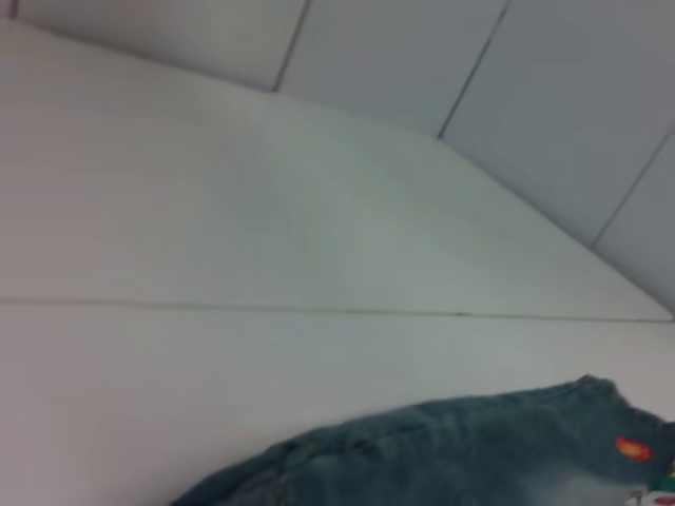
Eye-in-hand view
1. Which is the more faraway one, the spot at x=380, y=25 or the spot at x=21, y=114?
spot at x=380, y=25
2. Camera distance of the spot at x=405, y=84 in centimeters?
116.3
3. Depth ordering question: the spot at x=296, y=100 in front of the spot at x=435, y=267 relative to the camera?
Nope.
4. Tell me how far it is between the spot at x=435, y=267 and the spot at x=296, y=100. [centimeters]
48.6
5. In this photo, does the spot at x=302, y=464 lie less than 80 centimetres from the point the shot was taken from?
Yep.
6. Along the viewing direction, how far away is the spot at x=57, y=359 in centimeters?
34.5
